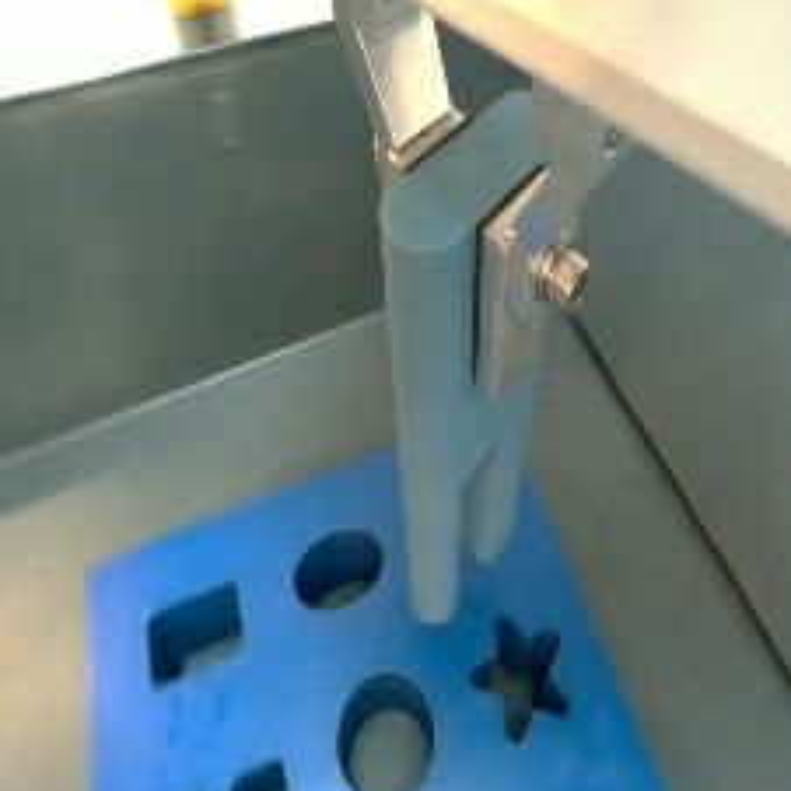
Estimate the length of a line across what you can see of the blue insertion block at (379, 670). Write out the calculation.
Physical size ≈ 24.0 cm
Endpoints: (92, 670), (610, 670)
Apparent size = 610 − 92 = 518 px
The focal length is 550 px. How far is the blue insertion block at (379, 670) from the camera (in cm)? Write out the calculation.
Distance = focal length × physical size / apparent size = 550 × 24.0 / 518 = 25.5 cm
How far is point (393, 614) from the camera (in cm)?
26.5
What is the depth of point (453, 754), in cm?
23.8
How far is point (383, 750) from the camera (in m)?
0.28
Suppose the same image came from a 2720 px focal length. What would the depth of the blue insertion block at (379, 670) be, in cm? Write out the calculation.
Distance = focal length × physical size / apparent size = 2720 × 24.0 / 518 = 126.0 cm
